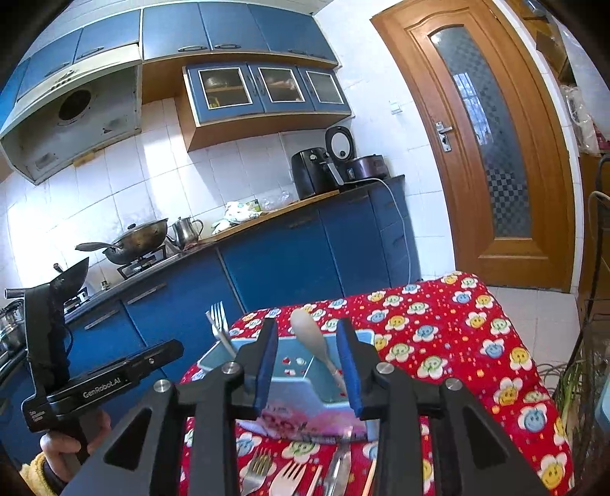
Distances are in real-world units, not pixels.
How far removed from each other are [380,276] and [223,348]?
1151 mm

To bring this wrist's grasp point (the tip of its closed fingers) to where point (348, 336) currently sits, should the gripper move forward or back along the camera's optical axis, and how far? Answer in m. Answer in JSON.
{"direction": "back", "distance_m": 0.026}

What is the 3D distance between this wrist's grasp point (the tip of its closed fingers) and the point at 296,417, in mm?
129

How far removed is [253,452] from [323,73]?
1.890 metres

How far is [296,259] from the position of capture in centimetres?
94.6

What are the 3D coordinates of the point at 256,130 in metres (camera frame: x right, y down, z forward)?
(-0.300, -0.808, 1.219)

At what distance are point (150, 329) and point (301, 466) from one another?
0.676 m

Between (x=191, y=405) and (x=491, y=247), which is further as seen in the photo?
(x=491, y=247)

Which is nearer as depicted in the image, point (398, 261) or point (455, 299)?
point (455, 299)

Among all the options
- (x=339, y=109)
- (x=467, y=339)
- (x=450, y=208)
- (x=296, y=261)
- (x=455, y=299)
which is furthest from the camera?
(x=339, y=109)

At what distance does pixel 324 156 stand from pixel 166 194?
910mm

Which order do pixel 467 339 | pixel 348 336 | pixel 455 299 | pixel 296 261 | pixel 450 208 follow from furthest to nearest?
1. pixel 450 208
2. pixel 296 261
3. pixel 455 299
4. pixel 467 339
5. pixel 348 336

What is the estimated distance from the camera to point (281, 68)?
3.446 ft

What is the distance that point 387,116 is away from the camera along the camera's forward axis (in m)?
1.246

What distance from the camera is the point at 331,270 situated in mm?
1066

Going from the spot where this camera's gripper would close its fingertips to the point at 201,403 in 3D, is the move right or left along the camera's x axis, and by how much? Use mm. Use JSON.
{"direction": "left", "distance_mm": 34}

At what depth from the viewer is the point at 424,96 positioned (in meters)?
0.971

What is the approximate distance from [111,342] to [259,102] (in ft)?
4.139

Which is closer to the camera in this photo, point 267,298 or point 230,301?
point 230,301

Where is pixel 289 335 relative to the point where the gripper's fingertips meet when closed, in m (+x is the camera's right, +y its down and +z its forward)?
(-0.034, 0.100, 0.312)

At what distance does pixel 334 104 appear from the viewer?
1.303 m

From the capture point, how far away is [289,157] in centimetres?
147.2

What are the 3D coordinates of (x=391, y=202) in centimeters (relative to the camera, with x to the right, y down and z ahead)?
(52.2, -38.1, 132.9)

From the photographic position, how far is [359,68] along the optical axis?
116.7 cm

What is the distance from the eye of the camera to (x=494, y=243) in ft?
3.429

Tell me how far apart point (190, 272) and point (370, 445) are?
27.79 inches

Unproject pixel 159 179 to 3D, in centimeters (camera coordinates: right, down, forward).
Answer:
(-78.9, -46.1, 101.8)
